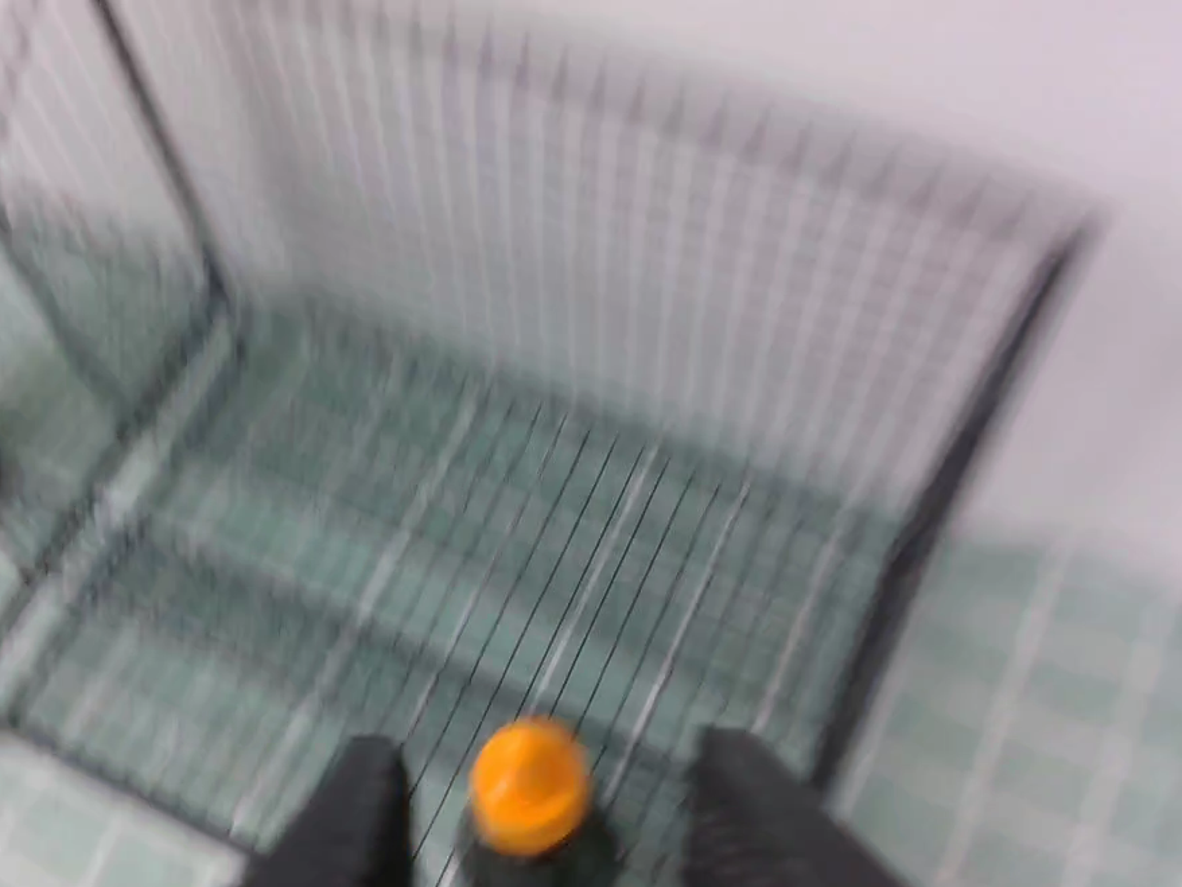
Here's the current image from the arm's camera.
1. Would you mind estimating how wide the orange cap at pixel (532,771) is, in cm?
Somewhere near 3.5 cm.
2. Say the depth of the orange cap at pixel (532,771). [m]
That's 0.349 m.
